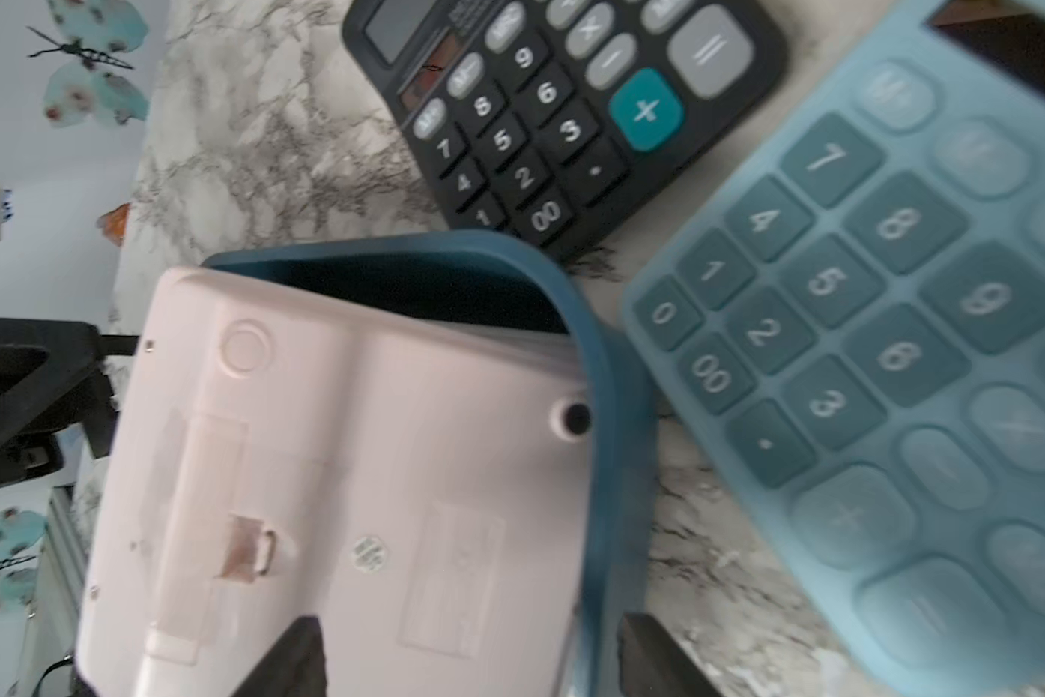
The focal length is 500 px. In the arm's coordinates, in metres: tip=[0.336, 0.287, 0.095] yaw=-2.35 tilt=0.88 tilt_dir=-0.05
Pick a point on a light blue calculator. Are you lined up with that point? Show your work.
Light blue calculator: at (943, 306)
Where the gripper would land if lowered straight down: (554, 605)
Offset right in the picture ≈ 0.077 m
Offset up in the picture ≈ 0.064 m
Picture right, in the arm's axes = (cos(yaw), sin(yaw)) = (cos(-2.35), sin(-2.35)) = (-0.703, -0.711)
Picture up, in the arm's axes = (-sin(yaw), cos(yaw)) = (0.711, -0.703)
Move = offset right * picture right + offset up * picture up = 0.077 * (-0.703, -0.711) + 0.064 * (0.711, -0.703) = (-0.009, -0.100) m
Goal = tip + move = (0.336, 0.287) + (-0.009, -0.100) = (0.327, 0.187) m
Distance to move = sqrt((-0.009)^2 + (-0.100)^2) = 0.100 m
Lined up (within 0.02 m)? 0.100 >= 0.02, so no
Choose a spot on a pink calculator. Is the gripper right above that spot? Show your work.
Pink calculator: at (329, 477)
Where the gripper would land if lowered straight down: (554, 605)
Offset right in the picture ≈ -0.040 m
Offset up in the picture ≈ 0.028 m
Picture right, in the arm's axes = (cos(yaw), sin(yaw)) = (cos(-2.35), sin(-2.35)) = (-0.703, -0.711)
Picture up, in the arm's axes = (-sin(yaw), cos(yaw)) = (0.711, -0.703)
Move = offset right * picture right + offset up * picture up = -0.040 * (-0.703, -0.711) + 0.028 * (0.711, -0.703) = (0.048, 0.009) m
Goal = tip + move = (0.336, 0.287) + (0.048, 0.009) = (0.384, 0.296) m
Distance to move = sqrt(0.048^2 + 0.009^2) = 0.049 m
Lined up (within 0.02 m)? 0.049 >= 0.02, so no
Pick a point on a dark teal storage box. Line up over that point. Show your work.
Dark teal storage box: at (615, 462)
Where the gripper would land if lowered straight down: (554, 605)
Offset right in the picture ≈ 0.023 m
Offset up in the picture ≈ 0.032 m
Picture right, in the arm's axes = (cos(yaw), sin(yaw)) = (cos(-2.35), sin(-2.35)) = (-0.703, -0.711)
Picture up, in the arm's axes = (-sin(yaw), cos(yaw)) = (0.711, -0.703)
Move = offset right * picture right + offset up * picture up = 0.023 * (-0.703, -0.711) + 0.032 * (0.711, -0.703) = (0.007, -0.039) m
Goal = tip + move = (0.336, 0.287) + (0.007, -0.039) = (0.343, 0.248) m
Distance to move = sqrt(0.007^2 + (-0.039)^2) = 0.040 m
Already lined up (within 0.02 m)? 0.040 >= 0.02, so no
